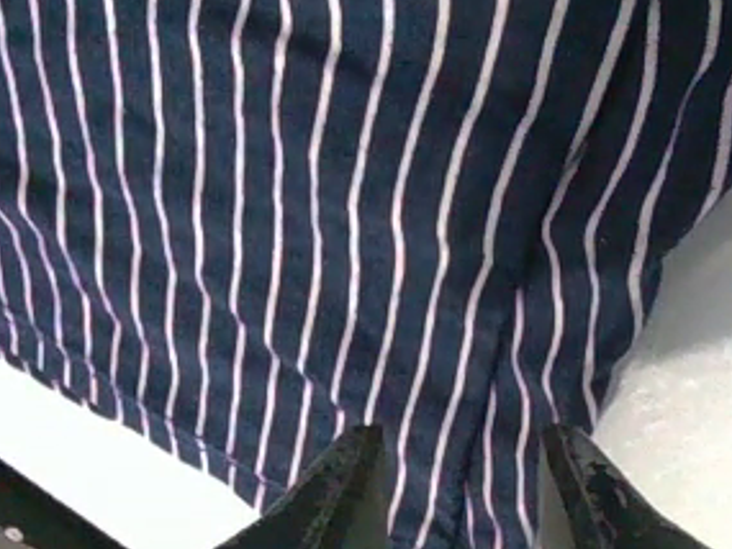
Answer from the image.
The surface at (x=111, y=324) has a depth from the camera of 0.201 meters.
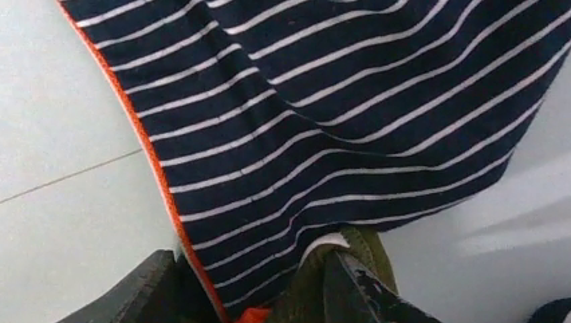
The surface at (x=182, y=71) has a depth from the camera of 0.119 meters.
